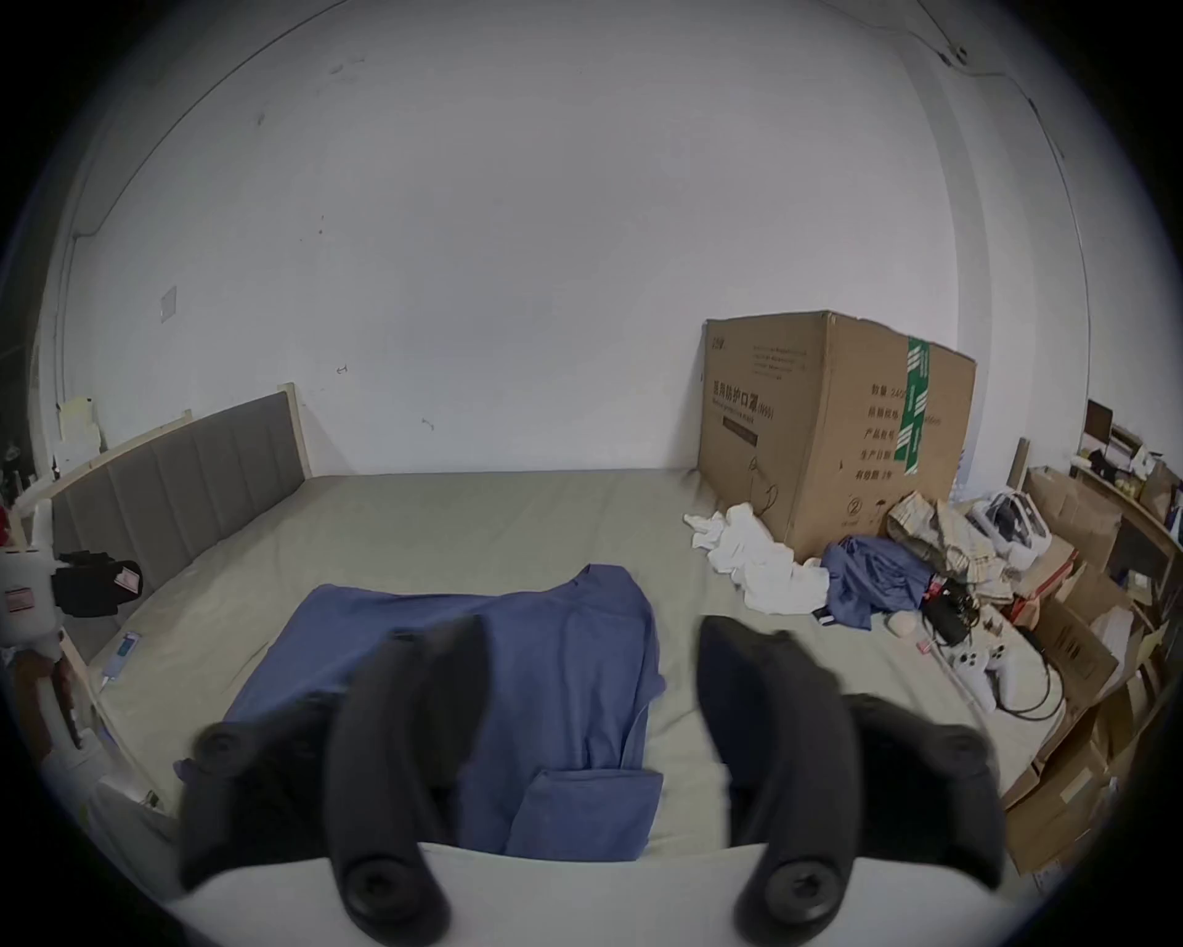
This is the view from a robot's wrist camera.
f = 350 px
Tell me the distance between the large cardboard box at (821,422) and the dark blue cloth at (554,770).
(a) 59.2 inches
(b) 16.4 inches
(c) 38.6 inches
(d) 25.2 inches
(d) 25.2 inches
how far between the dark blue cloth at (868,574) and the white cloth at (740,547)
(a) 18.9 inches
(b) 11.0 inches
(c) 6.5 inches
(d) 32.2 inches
(b) 11.0 inches
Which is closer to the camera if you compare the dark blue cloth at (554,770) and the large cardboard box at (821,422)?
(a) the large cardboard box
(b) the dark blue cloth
(b) the dark blue cloth
